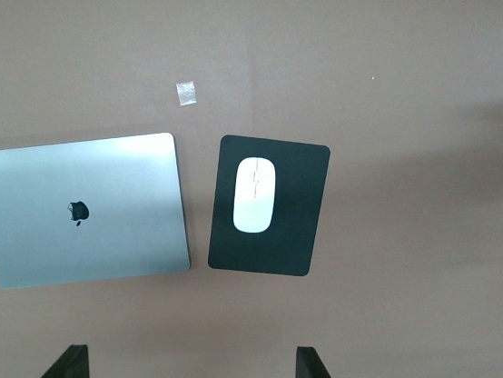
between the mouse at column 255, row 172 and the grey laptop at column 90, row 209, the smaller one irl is the mouse.
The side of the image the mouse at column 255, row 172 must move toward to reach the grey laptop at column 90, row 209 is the left.
